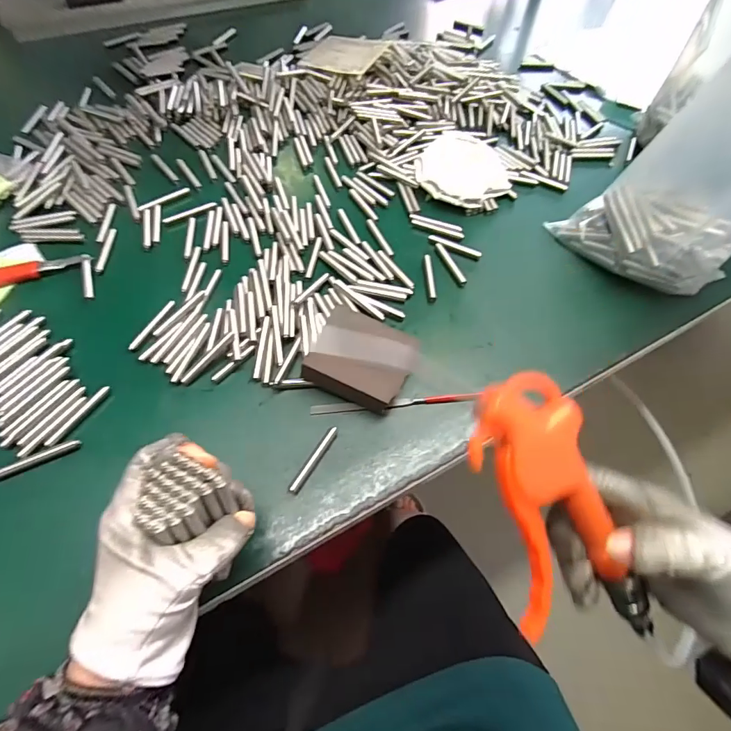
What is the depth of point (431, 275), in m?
0.428
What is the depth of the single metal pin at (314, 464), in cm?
32.9
